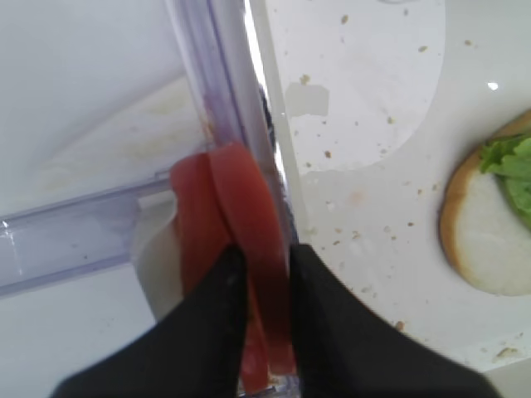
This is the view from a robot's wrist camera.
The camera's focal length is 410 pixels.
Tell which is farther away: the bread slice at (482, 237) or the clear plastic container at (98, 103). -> The bread slice is the more distant one.
